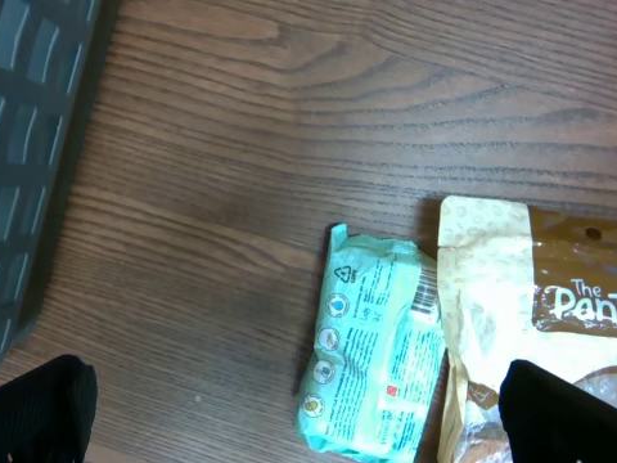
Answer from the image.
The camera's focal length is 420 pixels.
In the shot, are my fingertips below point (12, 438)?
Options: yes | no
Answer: no
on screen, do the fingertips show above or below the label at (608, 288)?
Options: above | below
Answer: below
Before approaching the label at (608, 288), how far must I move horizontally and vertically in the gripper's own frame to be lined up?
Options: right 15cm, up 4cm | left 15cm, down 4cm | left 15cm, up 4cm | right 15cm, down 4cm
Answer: right 15cm, down 4cm
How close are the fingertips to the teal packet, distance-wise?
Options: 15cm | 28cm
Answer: 15cm
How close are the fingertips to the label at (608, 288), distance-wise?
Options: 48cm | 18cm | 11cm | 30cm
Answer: 18cm
